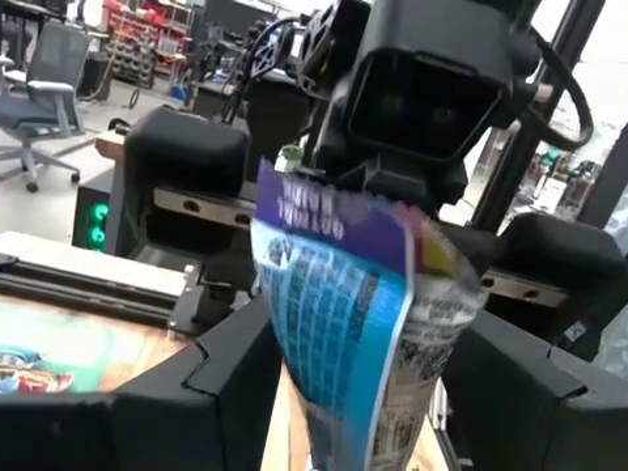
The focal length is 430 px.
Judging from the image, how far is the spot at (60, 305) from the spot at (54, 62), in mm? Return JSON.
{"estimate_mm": 3731}
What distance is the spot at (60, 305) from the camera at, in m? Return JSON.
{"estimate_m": 0.67}
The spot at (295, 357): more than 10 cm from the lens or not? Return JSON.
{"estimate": false}
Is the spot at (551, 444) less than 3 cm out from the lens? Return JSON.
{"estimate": false}
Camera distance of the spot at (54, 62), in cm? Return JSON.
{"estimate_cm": 358}
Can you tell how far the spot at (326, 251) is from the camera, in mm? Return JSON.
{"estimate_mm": 67}
